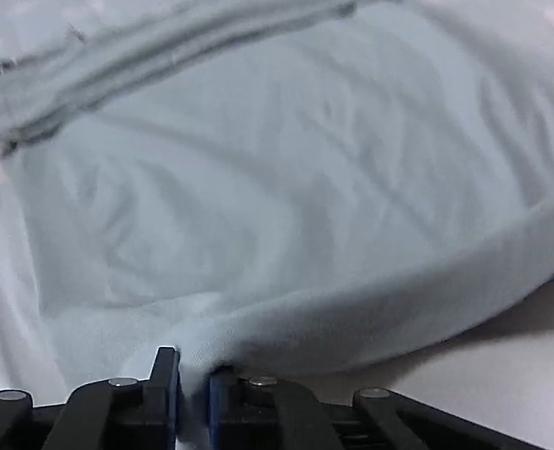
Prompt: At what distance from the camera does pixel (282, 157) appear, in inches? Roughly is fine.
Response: 12 in

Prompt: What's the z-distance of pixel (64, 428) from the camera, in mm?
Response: 77 mm

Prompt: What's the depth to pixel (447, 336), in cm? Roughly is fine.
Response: 17 cm

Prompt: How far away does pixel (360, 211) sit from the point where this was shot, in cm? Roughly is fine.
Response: 27 cm

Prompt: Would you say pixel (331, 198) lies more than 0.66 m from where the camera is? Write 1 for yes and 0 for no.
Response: 0

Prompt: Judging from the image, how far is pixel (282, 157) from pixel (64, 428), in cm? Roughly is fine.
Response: 25 cm

